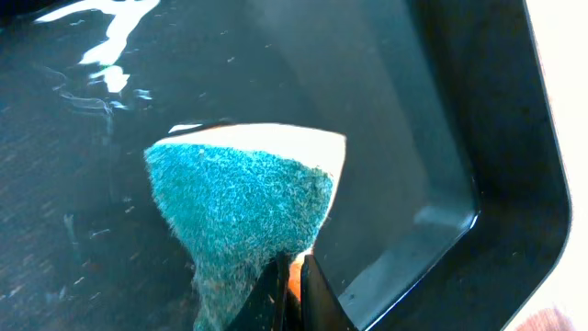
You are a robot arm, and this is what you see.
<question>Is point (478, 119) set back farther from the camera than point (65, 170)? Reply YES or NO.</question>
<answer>YES</answer>
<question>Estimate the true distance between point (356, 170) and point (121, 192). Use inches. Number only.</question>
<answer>3.6</answer>
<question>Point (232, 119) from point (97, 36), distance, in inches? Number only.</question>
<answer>1.9</answer>
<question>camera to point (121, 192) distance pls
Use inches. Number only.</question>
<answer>3.8</answer>
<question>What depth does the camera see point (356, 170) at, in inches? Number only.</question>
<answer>5.2</answer>
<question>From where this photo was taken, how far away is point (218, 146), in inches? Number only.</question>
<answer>3.9</answer>
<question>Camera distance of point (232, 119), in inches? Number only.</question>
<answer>4.3</answer>
